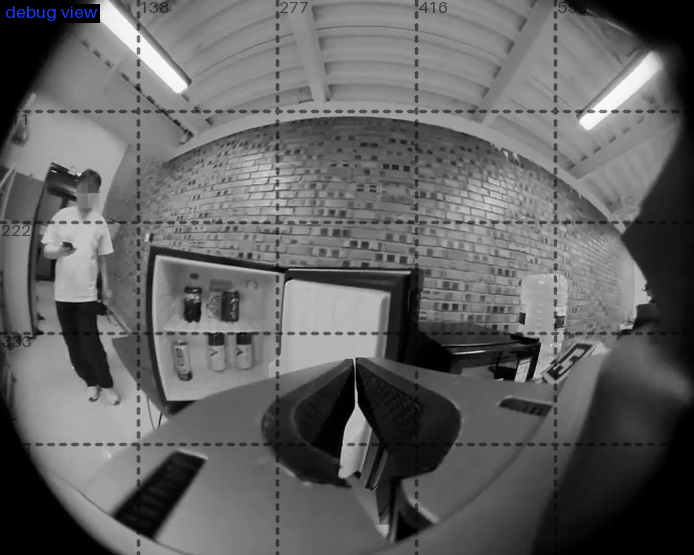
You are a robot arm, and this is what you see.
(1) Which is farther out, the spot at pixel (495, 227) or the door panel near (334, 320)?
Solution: spot at pixel (495, 227)
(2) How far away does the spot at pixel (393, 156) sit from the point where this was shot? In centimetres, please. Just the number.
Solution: 95.4
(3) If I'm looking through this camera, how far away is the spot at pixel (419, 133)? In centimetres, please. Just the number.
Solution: 95.8
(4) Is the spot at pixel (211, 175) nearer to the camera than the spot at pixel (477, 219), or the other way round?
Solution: spot at pixel (477, 219)
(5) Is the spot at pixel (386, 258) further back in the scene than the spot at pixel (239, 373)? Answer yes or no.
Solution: yes
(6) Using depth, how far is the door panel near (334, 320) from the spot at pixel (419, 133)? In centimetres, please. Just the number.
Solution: 141.0
